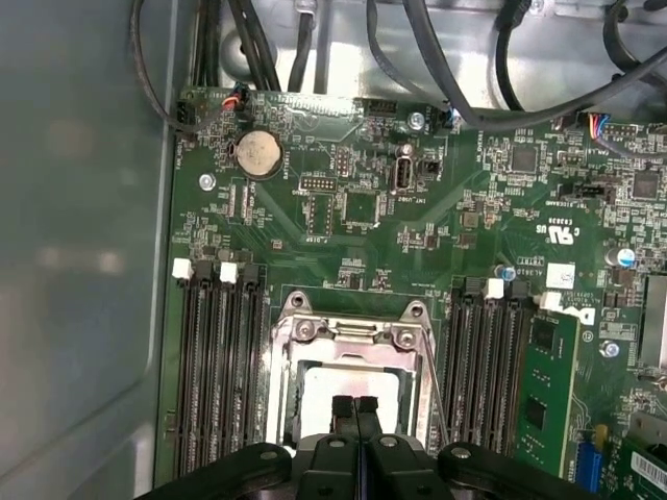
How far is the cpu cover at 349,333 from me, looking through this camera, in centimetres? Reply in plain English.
18.8cm or so.
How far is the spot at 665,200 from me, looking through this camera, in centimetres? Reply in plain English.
19.1cm or so.
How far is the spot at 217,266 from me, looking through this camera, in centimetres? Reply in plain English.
18.0cm or so.
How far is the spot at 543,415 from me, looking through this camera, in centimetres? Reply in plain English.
17.2cm or so.
